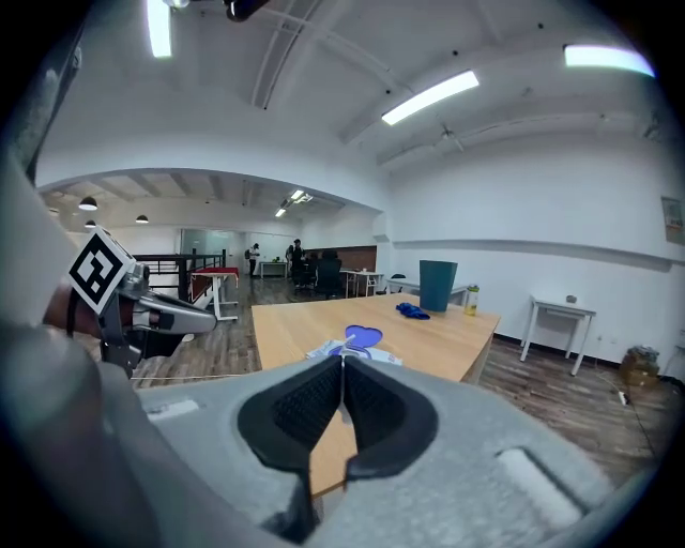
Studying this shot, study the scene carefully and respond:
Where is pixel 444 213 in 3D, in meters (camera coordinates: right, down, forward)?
(1.726, -1.068, 2.453)

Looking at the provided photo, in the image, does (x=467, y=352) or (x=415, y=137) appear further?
(x=415, y=137)

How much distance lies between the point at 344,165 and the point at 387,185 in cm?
123.6

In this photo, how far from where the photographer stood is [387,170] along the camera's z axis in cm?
328.9

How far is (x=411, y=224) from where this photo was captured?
9.942 ft

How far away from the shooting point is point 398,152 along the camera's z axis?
261.9cm

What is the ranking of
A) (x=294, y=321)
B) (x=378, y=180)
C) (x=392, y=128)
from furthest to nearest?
1. (x=378, y=180)
2. (x=392, y=128)
3. (x=294, y=321)

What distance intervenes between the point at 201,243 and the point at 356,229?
524.8 centimetres

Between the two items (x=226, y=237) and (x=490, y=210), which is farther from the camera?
(x=226, y=237)

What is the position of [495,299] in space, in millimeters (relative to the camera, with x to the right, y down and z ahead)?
(2229, 363, 1884)

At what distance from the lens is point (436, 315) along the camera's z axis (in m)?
0.78

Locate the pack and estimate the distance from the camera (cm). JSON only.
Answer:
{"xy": [348, 349], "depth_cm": 38.0}

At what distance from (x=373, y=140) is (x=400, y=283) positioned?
2.69 meters

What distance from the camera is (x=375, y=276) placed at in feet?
12.11

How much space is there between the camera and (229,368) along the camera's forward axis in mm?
1119

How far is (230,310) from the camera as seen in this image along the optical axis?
2.45 meters

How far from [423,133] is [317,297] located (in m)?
4.11

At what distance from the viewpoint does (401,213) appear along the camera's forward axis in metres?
3.19
